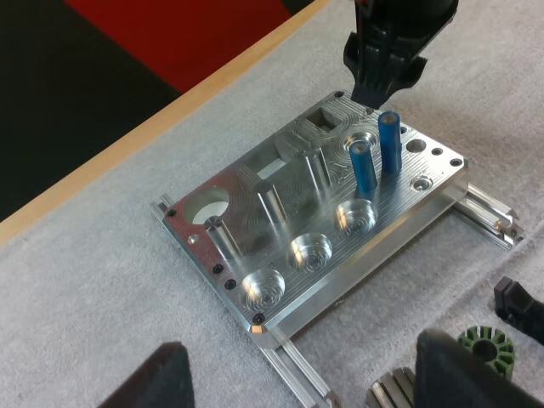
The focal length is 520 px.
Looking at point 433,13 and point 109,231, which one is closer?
point 433,13

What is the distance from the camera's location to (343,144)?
0.497m

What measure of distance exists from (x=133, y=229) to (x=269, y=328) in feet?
0.800

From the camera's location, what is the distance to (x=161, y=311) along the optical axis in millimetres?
497

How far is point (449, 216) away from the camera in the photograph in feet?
1.578

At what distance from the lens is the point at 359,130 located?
50.3cm

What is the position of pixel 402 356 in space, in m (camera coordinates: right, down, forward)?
(0.095, 0.113, 0.410)

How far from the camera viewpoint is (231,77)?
2.349 feet

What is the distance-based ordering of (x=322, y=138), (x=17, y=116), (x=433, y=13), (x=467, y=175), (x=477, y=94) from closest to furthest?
(x=433, y=13), (x=467, y=175), (x=322, y=138), (x=477, y=94), (x=17, y=116)

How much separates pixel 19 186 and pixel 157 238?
520mm

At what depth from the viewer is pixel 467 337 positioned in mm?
372

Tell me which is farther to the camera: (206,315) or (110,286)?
(110,286)

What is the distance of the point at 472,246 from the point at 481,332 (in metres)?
0.102

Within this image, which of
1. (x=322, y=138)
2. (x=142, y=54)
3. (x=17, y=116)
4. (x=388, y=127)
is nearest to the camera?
(x=388, y=127)

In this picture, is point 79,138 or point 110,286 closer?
point 110,286

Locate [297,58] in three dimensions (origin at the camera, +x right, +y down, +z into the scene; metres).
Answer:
(0.021, -0.211, 0.704)

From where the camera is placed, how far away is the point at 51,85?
2.929ft

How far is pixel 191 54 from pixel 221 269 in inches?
27.92

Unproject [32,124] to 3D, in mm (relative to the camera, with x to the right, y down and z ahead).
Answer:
(-432, -154, 903)

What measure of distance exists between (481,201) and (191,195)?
26.9 cm

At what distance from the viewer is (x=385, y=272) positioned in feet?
1.514

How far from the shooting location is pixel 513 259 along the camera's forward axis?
43.9 centimetres

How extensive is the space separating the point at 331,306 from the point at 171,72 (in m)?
0.728
